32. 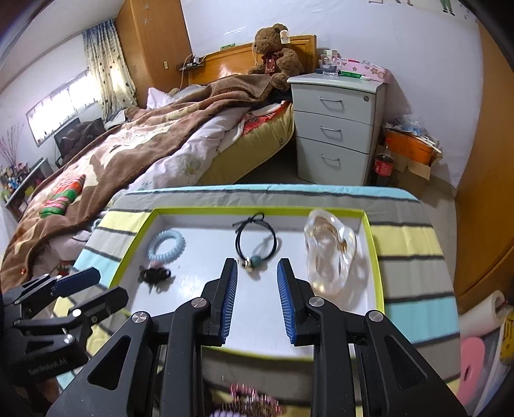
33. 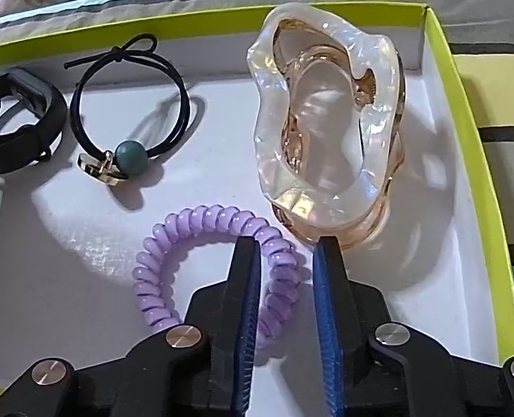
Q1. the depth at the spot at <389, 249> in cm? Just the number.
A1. 13.8

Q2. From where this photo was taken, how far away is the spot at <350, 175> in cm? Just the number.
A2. 15.3

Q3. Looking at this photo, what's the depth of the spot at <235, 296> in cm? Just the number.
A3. 9.3

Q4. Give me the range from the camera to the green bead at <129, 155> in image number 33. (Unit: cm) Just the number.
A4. 15.8

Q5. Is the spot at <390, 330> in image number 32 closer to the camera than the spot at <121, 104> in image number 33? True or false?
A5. True

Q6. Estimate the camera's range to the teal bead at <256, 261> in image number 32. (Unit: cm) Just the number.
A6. 20.0

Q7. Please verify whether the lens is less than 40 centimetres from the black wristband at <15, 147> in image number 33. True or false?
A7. True

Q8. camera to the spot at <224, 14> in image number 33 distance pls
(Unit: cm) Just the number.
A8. 16.6

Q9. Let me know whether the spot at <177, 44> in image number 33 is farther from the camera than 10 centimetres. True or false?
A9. True

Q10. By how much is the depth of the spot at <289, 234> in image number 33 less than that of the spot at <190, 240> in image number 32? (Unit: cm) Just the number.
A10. 10.4

